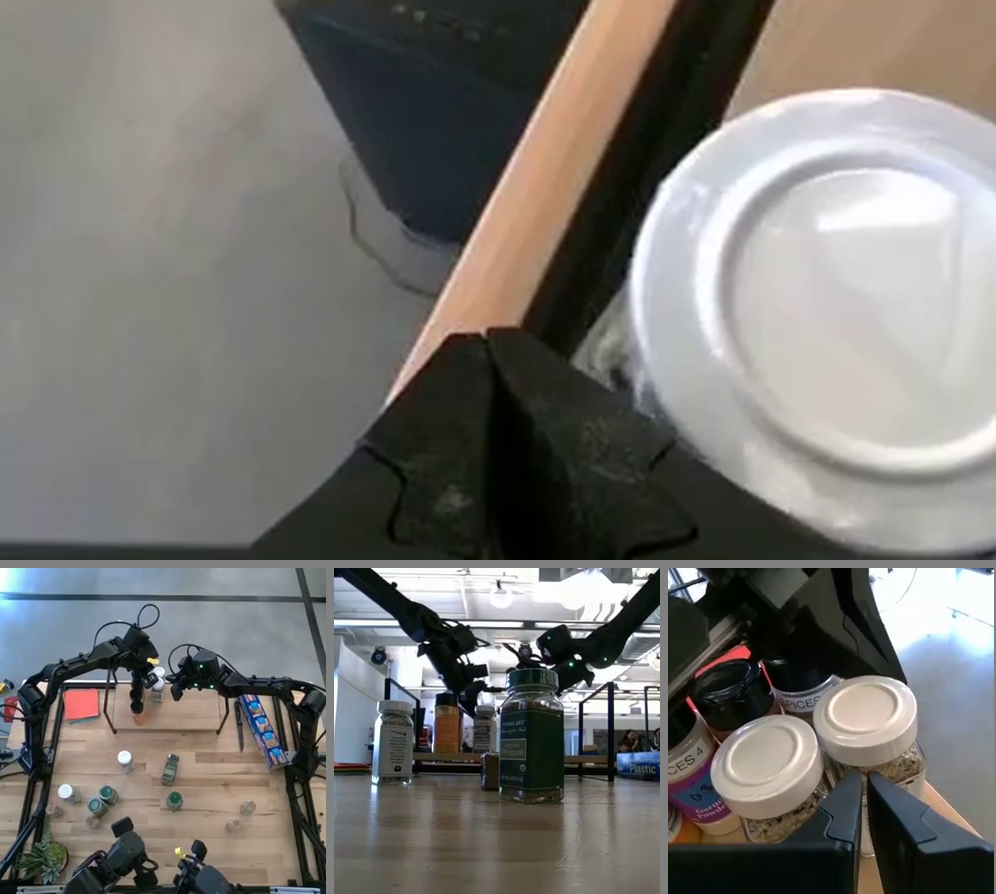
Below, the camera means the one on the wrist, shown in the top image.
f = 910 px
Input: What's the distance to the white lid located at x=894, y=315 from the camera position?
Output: About 0.086 m.
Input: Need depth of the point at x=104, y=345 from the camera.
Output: About 1.069 m.
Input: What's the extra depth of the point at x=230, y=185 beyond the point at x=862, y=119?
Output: About 1.023 m.
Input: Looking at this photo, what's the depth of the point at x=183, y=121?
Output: About 1.137 m.
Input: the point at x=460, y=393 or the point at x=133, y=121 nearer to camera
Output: The point at x=460, y=393.
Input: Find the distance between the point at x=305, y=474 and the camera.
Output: About 1.027 m.
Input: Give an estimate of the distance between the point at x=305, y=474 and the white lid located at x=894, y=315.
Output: About 0.999 m.
